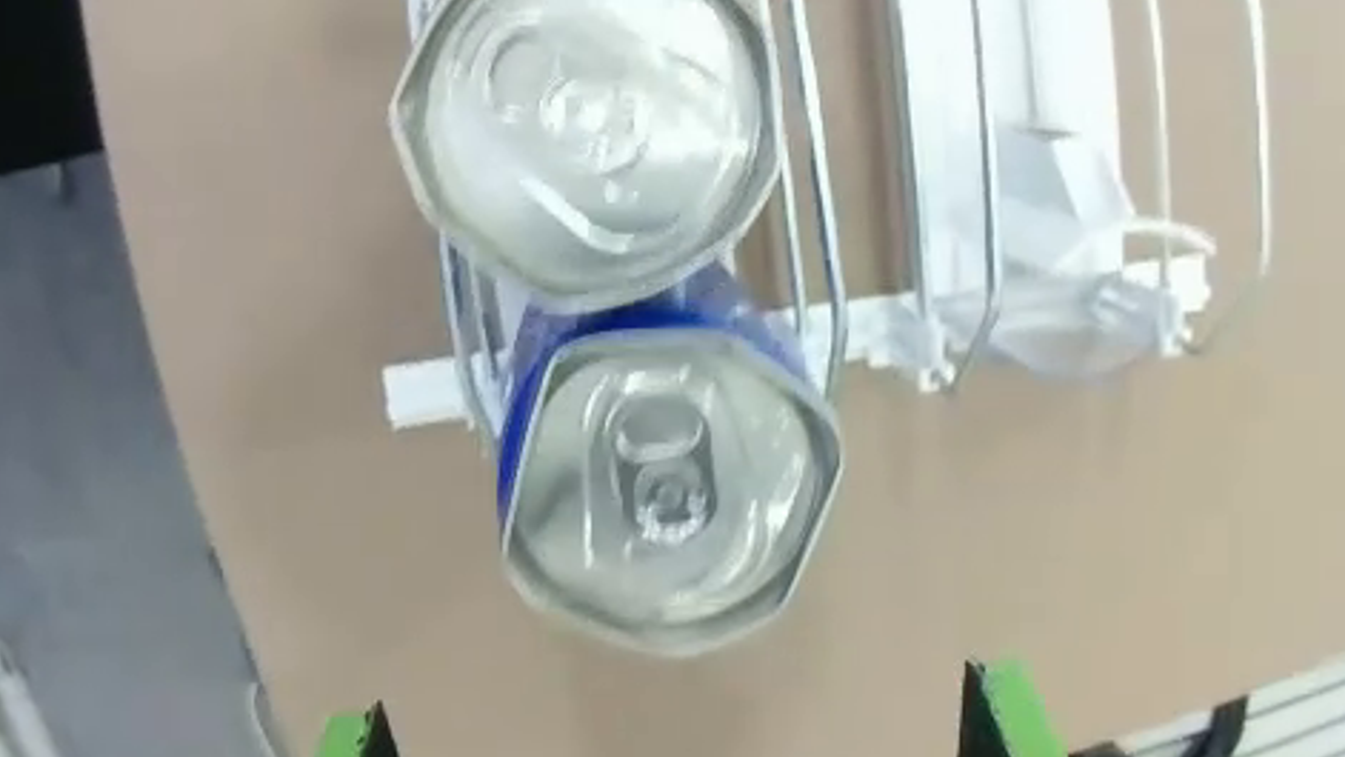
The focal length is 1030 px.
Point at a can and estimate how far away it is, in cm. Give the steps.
Pixel: (669, 432)
Edge pixels: (498, 509), (834, 429)
Size in the image = √((834 − 498)² + (509 − 429)²) = 345 px
Real size ≈ 5.1 cm
Depth = focal length × real size ÷ size in the image = 1030 × 5.1 ÷ 345 = 15.2 cm
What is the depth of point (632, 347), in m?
0.143
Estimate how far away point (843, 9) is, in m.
0.259
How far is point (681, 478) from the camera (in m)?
0.149
